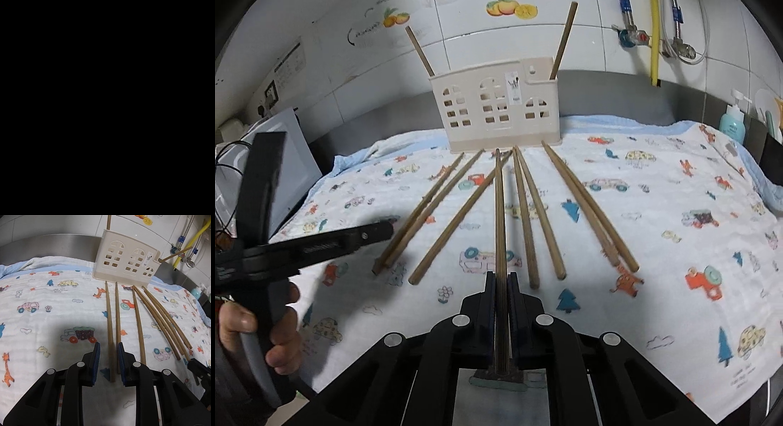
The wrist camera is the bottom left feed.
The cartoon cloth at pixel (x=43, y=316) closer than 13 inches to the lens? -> yes
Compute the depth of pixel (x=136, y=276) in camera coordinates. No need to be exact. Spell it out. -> eleven inches
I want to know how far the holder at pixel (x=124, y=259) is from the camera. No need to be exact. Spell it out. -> nine inches
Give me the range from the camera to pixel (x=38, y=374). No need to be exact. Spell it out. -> four inches
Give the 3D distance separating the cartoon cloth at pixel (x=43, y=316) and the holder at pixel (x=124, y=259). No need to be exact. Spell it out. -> nine inches
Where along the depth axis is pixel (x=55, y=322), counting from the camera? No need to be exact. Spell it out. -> six inches
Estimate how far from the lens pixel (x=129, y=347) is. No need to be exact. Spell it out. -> six inches
